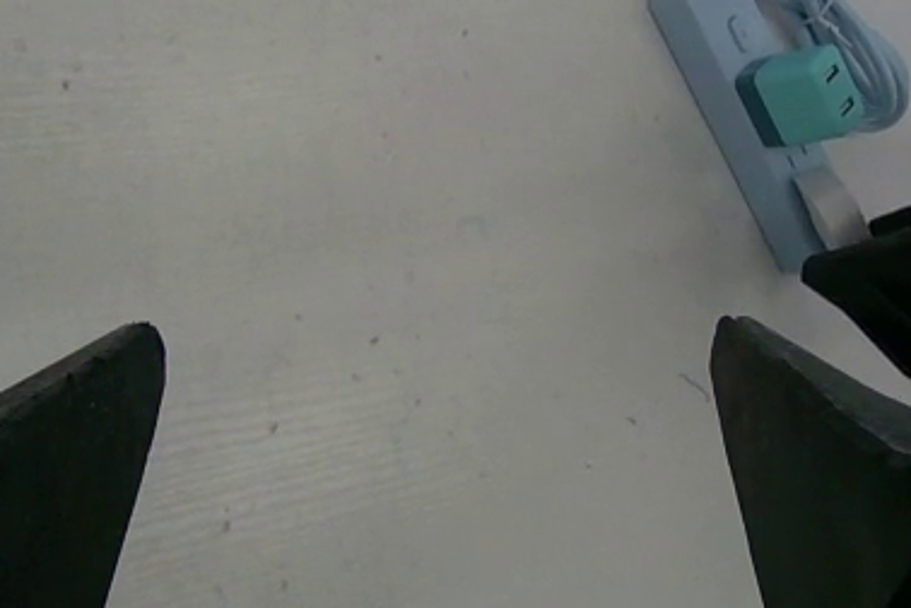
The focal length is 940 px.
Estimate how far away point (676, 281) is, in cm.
46.0
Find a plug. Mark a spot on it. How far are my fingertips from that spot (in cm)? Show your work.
Where the fingertips would meet: at (438, 330), depth: about 14.8 cm
Plug: at (798, 95), depth: about 43.2 cm
Ahead = object depth - fingertip depth = 43.2 - 14.8 = 28.4 cm
Right of the fingertips: about 15.0 cm
Down from the fingertips: about -6.1 cm
Distance = sqrt(ahead^2 + right^2 + down^2) = sqrt(28.4^2 + 15.0^2 + (-6.1)^2) = 32.7 cm
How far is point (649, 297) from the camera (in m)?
0.448
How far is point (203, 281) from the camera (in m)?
0.327
